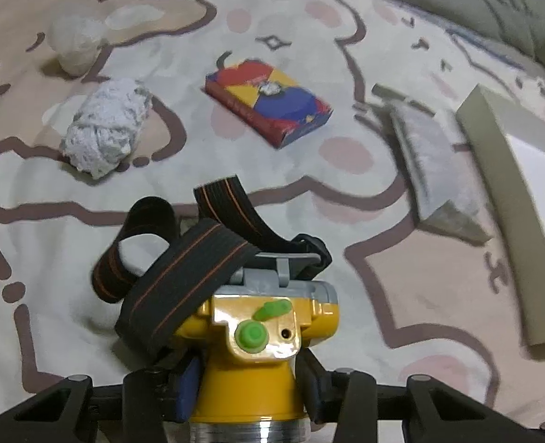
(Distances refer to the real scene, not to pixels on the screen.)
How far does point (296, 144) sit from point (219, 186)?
119mm

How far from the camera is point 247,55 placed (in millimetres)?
315

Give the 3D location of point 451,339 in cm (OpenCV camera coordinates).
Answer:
(12.3, 7.5, 20.5)

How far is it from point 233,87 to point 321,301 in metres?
0.197

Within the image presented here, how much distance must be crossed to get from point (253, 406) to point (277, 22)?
1.244 ft

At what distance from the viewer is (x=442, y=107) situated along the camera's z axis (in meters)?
0.354

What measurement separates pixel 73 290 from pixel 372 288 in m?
0.175

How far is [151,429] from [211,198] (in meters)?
0.109

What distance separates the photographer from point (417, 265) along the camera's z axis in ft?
0.753

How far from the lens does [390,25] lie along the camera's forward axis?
39.6cm

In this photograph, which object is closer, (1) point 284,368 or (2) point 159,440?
(2) point 159,440

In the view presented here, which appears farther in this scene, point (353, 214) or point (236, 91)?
point (236, 91)

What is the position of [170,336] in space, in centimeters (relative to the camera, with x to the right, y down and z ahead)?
(-3.5, 3.8, 11.0)

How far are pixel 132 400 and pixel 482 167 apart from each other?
1.193 feet

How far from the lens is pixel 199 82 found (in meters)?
0.278

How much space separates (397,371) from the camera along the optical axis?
184mm

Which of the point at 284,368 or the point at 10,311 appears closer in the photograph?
the point at 284,368

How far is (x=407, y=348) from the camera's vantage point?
7.63 inches

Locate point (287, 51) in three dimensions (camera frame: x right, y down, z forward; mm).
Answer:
(17, -176, 330)

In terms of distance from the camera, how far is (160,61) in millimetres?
283

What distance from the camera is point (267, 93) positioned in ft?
0.877

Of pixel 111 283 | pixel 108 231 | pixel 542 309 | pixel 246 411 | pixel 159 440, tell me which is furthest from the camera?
pixel 542 309

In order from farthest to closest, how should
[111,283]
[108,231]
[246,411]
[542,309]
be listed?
[542,309] > [108,231] > [111,283] > [246,411]
